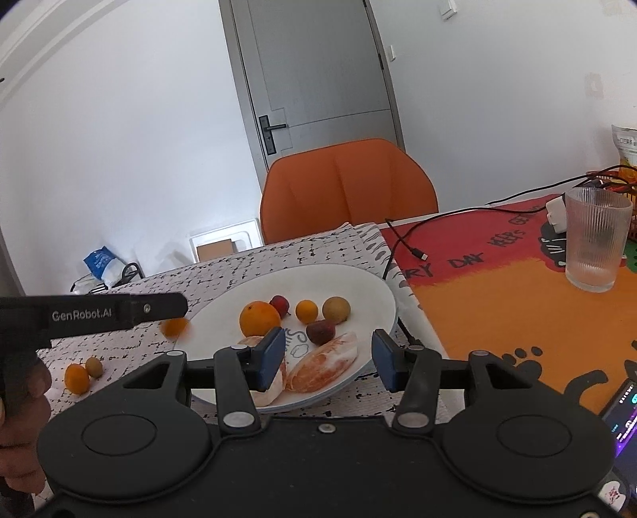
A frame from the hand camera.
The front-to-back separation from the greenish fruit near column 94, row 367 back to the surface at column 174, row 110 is 119 centimeters.
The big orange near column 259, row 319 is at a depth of 27 centimeters.
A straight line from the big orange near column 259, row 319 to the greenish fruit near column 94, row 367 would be 23 centimeters long.
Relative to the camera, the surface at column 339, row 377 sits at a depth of 21 centimeters.
